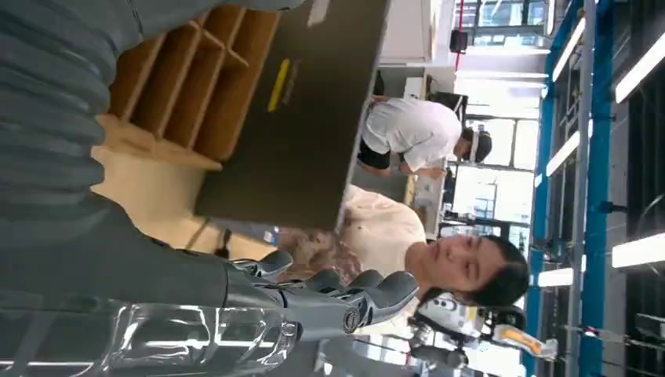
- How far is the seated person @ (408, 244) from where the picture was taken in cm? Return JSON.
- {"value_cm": 91}
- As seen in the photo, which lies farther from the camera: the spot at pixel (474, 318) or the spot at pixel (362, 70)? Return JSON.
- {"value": "spot at pixel (474, 318)"}
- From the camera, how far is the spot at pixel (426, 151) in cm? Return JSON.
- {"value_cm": 207}
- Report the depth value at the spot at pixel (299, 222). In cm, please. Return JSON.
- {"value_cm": 34}
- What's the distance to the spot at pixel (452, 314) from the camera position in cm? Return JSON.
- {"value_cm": 184}
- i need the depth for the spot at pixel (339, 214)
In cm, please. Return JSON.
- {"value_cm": 32}
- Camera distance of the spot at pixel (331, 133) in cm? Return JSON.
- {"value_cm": 36}
